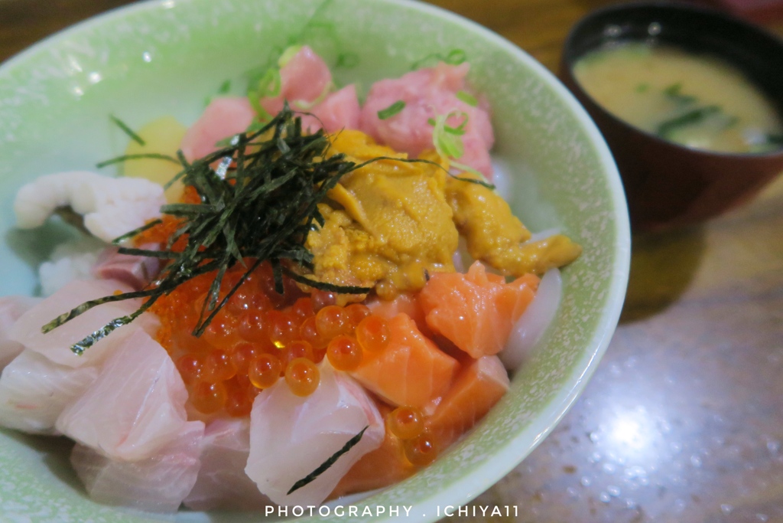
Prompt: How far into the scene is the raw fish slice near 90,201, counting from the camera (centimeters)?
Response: around 15.0 centimeters

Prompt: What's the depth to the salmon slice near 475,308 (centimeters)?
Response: around 13.0 centimeters

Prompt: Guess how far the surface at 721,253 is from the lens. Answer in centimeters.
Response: around 18.9 centimeters

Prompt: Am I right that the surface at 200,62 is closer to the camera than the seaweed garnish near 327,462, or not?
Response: no

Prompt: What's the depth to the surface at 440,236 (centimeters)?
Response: around 14.1 centimeters

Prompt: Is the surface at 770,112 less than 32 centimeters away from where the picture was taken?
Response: yes

